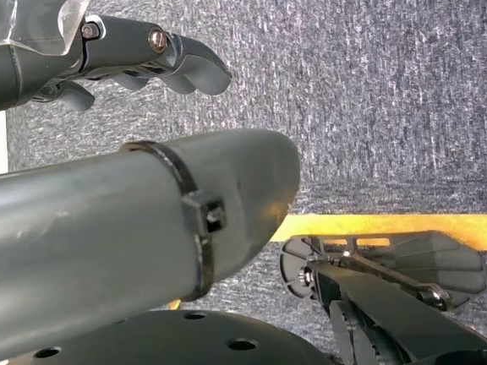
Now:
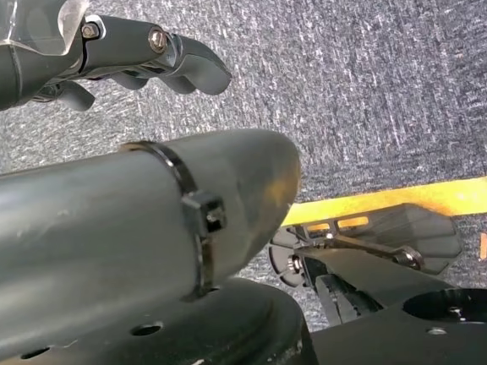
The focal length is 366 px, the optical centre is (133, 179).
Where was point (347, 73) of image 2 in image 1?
[392, 85]
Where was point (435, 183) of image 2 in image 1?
[469, 214]
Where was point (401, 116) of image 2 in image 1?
[443, 139]
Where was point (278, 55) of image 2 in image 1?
[319, 57]
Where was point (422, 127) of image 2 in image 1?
[465, 153]
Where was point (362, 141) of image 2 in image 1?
[396, 160]
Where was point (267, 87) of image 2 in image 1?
[302, 90]
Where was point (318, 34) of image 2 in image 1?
[366, 40]
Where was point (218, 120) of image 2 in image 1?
[246, 117]
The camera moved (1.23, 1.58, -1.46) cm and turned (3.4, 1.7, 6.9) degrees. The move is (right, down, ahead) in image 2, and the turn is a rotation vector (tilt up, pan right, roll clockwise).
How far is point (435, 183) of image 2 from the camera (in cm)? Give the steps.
Match in image 1: (469, 214)
Lens distortion: too large to triangulate
Depth by eye ~ 48.4 cm
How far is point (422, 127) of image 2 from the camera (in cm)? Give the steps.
Match in image 1: (465, 153)
Lens distortion: too large to triangulate
Depth by eye ~ 49.0 cm
